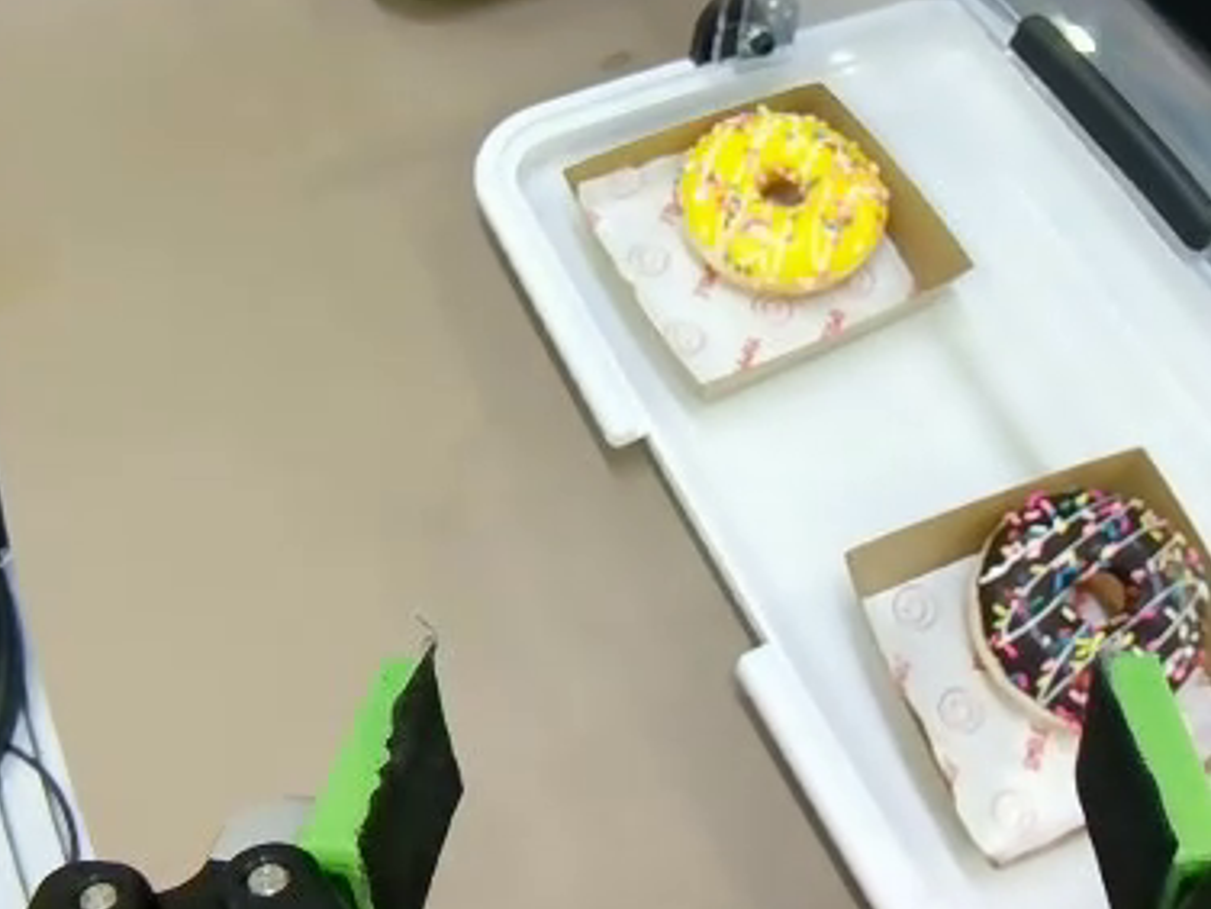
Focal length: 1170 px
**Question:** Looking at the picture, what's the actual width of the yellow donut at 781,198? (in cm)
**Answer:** roughly 9.3 centimetres

